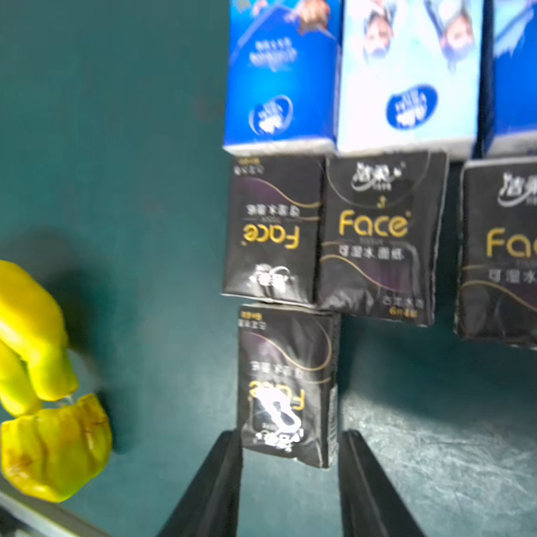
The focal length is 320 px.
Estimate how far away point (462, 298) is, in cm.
11.5
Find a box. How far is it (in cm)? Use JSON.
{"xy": [283, 33], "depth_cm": 13.4}
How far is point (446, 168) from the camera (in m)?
0.12
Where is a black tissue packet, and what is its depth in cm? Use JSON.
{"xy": [286, 337], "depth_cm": 13.7}
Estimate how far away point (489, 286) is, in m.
0.11
